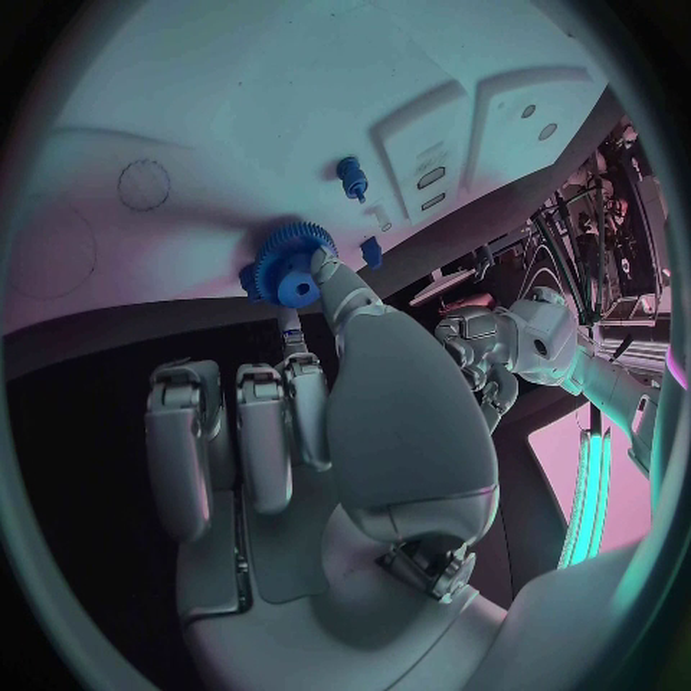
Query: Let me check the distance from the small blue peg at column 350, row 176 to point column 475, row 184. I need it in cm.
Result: Between the small blue peg at column 350, row 176 and point column 475, row 184, the distance is 13.9 cm.
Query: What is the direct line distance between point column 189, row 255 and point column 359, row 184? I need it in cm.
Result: The Euclidean distance from point column 189, row 255 to point column 359, row 184 measures 10.4 cm.
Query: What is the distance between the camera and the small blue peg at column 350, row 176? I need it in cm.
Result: Relative to the camera, the small blue peg at column 350, row 176 sits at a depth of 8.8 cm.
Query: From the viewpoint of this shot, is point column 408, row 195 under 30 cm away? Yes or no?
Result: yes
